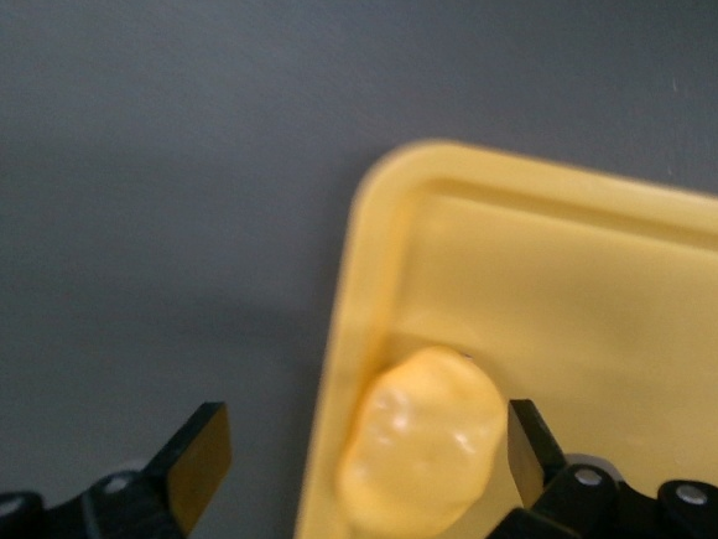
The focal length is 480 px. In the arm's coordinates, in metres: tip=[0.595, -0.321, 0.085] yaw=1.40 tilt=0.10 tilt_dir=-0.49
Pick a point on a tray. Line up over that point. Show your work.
Tray: at (617, 301)
Spot straight below the gripper: (383, 350)
Error right in the image ≈ 0.119 m
Error up in the image ≈ 0.018 m
Image right, in the arm's axes = (cos(yaw), sin(yaw)) = (cos(1.40), sin(1.40)) = (0.170, 0.985)
Image up, in the arm's axes = (-sin(yaw), cos(yaw)) = (-0.985, 0.170)
Move = error right · image right + error up · image up = 0.119 · (0.170, 0.985) + 0.018 · (-0.985, 0.170) = (0.003, 0.120) m
New position = tip + move = (0.595, -0.321) + (0.003, 0.120) = (0.598, -0.201) m
Length of the move = √(0.003² + 0.120²) = 0.120 m
Already lined up (within 0.02 m)? 0.120 ≥ 0.02, so no
